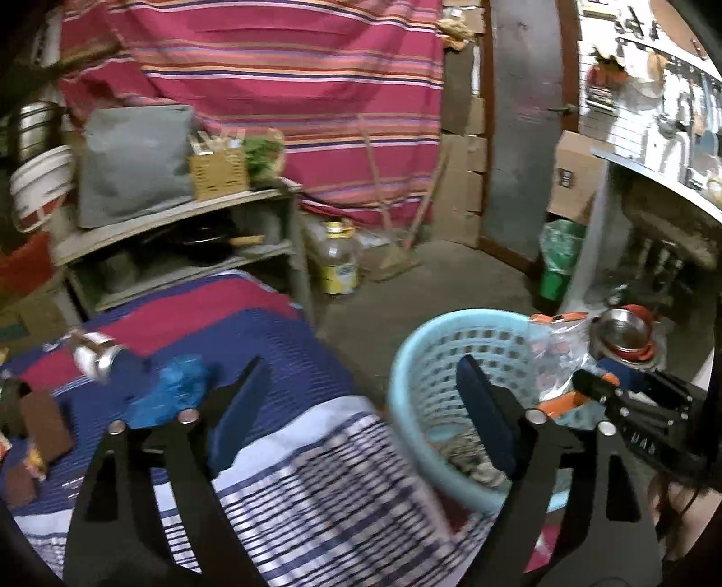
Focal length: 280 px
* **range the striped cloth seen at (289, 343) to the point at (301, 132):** 1.07 m
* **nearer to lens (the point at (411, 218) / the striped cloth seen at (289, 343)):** the striped cloth seen at (289, 343)
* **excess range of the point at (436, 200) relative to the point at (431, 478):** 1.48 m
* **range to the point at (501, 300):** 1.23 m
